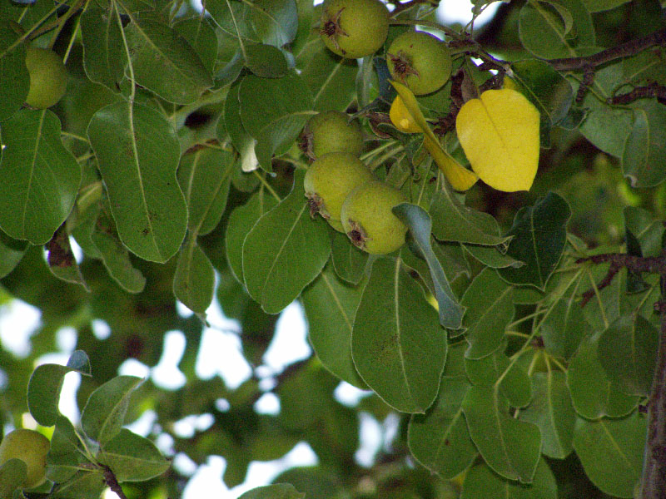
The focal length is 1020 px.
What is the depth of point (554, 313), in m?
0.508
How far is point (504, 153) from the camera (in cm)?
39.9
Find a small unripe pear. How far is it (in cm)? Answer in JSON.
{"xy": [333, 183], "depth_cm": 42.4}
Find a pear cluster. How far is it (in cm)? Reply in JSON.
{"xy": [350, 185], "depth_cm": 42.5}
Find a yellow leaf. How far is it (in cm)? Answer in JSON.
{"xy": [434, 145], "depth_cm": 39.9}
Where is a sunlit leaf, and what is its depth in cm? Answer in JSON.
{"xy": [501, 138], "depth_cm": 39.9}
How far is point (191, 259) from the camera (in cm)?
51.8
